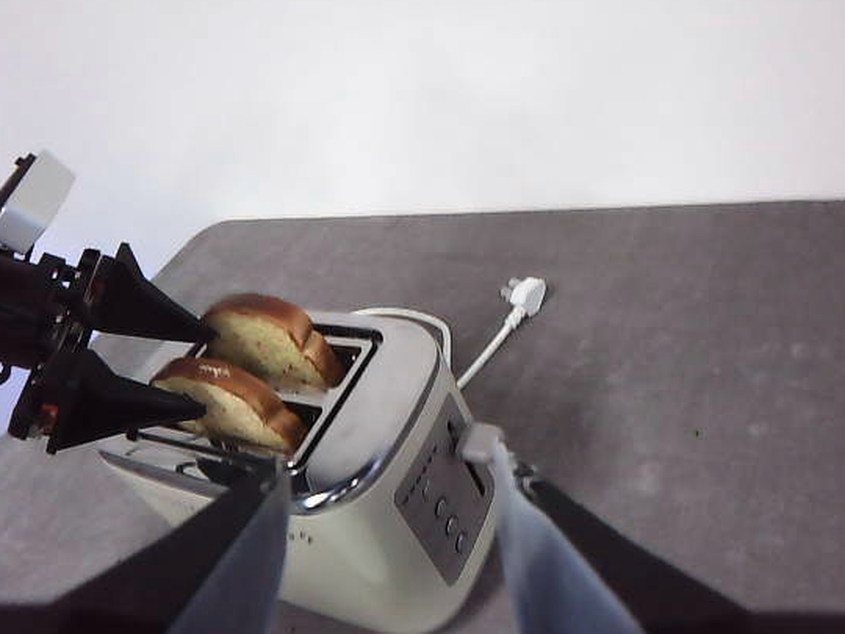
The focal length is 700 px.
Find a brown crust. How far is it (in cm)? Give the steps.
Position in the image: (215, 371)
Edges: (169, 362), (302, 425)
Apparent size = √((302 − 169)² + (425 − 362)²) = 147 px
Actual size ≈ 9.7 cm
Distance from the camera = focal length × actual size / apparent size = 700 × 9.7 / 147 = 46.2 cm
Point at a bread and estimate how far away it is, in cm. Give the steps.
Position in the image: (246, 410)
Edges: (152, 380), (302, 423)
Apparent size = √((302 − 152)² + (423 − 380)²) = 156 px
Actual size ≈ 10.4 cm
Distance from the camera = focal length × actual size / apparent size = 700 × 10.4 / 156 = 46.7 cm
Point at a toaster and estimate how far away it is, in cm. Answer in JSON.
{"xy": [391, 520], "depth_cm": 41.3}
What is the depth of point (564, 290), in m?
0.71
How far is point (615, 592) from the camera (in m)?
0.08
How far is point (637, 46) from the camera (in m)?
0.66
